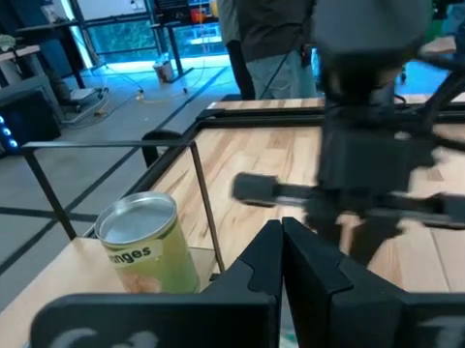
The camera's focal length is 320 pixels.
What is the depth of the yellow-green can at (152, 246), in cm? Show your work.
Real span ≈ 6.0 cm
Opposite edges: (110, 260), (184, 237)
Span in pixels = sqrt((184 - 110)^2 + (260 - 237)^2) = 77 px
Distance from the camera = focal length * real span / span in pixels = 320 * 6.0 / 77 = 24.9 cm
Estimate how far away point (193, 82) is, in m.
4.427
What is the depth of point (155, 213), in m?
0.264
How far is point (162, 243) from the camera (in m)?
0.247
